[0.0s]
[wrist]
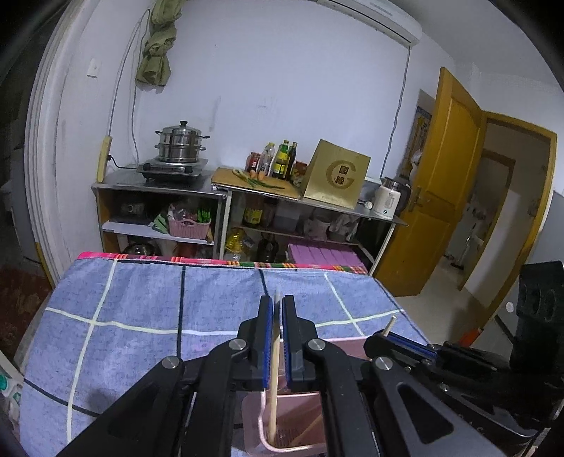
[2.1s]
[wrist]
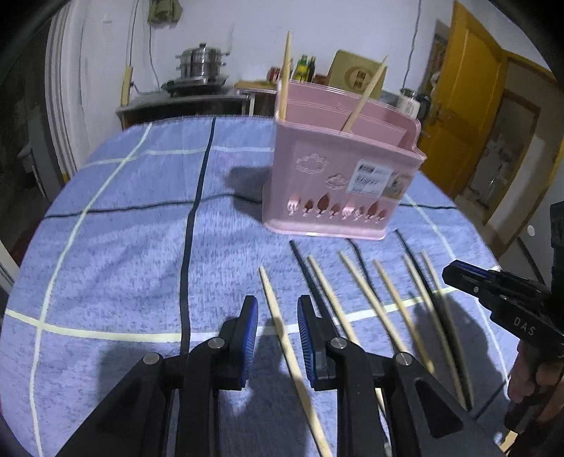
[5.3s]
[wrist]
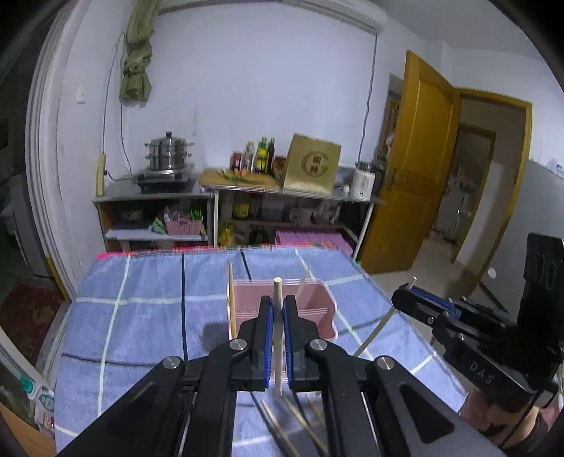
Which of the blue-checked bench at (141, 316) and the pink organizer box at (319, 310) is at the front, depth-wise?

the pink organizer box

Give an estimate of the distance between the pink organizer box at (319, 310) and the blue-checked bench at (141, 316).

342 millimeters

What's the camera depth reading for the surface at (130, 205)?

1091 millimeters

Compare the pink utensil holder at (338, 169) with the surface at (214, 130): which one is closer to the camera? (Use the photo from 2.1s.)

the pink utensil holder at (338, 169)

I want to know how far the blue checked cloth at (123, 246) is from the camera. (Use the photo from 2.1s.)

171 millimeters

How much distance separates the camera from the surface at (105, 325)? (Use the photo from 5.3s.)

306 millimeters

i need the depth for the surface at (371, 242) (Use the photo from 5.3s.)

1604 millimeters

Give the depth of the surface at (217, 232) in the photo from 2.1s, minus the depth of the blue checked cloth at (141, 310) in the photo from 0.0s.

-99 millimeters

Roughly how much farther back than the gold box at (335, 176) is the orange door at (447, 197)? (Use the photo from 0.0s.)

282 millimeters

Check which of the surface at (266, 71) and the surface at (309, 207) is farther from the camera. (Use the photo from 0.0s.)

the surface at (309, 207)

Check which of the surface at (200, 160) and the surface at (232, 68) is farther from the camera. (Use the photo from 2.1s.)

the surface at (232, 68)

